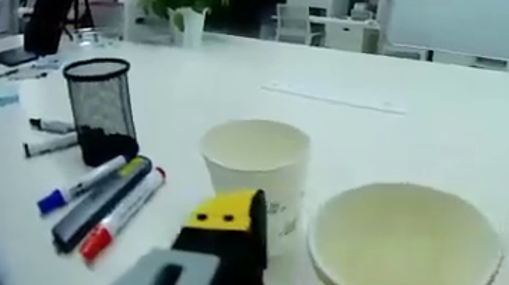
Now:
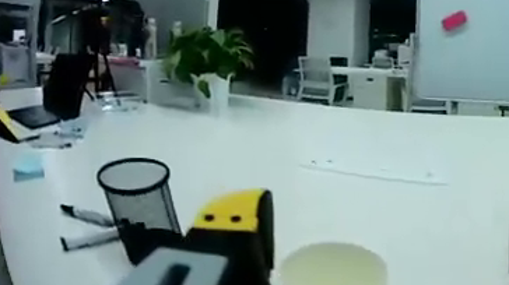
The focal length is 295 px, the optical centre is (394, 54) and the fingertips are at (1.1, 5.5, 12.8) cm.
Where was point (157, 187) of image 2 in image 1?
[115, 76]
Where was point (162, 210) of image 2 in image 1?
[118, 104]
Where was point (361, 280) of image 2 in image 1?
[283, 151]
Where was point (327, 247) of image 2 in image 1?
[260, 125]
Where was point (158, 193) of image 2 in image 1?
[116, 85]
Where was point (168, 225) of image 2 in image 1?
[123, 126]
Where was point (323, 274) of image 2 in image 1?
[248, 144]
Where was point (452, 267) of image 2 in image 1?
[398, 183]
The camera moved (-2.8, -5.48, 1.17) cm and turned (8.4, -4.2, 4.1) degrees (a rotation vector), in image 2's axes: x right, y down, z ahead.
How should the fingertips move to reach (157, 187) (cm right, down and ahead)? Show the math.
Same point in image 1: (115, 76)
Lens distortion: too large to triangulate
Estimated depth ≈ 18.3 cm
Right of the camera ≈ -21.7 cm
Down from the camera ≈ 12.2 cm
From the fingertips = (right, down, depth) − fingertips = (-21.7, 12.2, 18.3) − (1.1, 5.5, 12.8) = (-22.8, 6.7, 5.5) cm
Would the fingertips close on that exact spot? no
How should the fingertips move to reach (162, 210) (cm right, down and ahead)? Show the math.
Same point in image 1: (118, 104)
Lens distortion: too large to triangulate
Estimated depth ≈ 18.6 cm
Right of the camera ≈ -22.1 cm
Down from the camera ≈ 14.9 cm
From the fingertips = (right, down, depth) − fingertips = (-22.1, 14.9, 18.6) − (1.1, 5.5, 12.8) = (-23.2, 9.4, 5.8) cm
Would the fingertips close on that exact spot? no
